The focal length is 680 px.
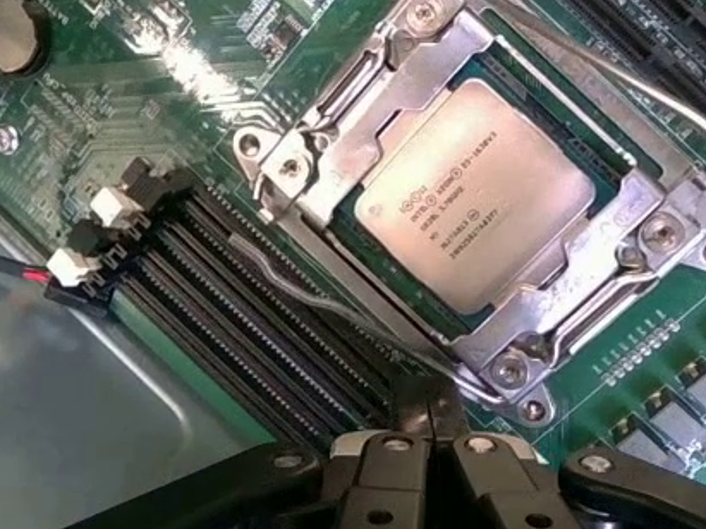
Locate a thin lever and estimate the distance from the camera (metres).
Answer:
(699, 126), 0.137 metres

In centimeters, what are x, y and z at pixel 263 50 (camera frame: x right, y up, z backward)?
(-2.1, 5.1, -15.8)

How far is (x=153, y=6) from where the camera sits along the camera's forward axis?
16.1 cm

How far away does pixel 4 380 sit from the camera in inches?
6.02

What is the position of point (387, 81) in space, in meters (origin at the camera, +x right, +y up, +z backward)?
(0.008, 0.041, -0.147)

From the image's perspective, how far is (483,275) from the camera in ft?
0.50

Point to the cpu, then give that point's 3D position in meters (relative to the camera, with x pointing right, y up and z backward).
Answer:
(483,200), at (0.029, 0.014, -0.148)

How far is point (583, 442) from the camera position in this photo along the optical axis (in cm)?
16.5

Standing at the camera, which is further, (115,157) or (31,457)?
(115,157)

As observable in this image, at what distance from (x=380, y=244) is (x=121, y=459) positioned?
0.08m

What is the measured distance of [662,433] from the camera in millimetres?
158

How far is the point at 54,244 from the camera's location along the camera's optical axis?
0.19 metres

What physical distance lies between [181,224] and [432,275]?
0.212ft

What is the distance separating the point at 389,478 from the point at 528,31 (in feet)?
0.31

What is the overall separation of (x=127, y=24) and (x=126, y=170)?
37mm

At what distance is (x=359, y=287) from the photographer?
0.549 feet

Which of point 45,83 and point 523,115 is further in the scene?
point 45,83

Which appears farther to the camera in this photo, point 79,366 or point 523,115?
point 79,366

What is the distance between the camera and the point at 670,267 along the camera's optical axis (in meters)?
0.14
